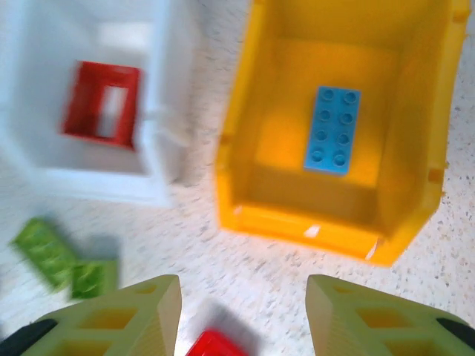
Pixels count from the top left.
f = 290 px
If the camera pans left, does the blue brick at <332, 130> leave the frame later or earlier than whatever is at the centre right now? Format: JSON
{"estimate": "earlier"}
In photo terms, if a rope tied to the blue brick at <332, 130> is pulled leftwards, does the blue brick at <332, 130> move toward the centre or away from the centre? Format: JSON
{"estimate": "toward the centre"}
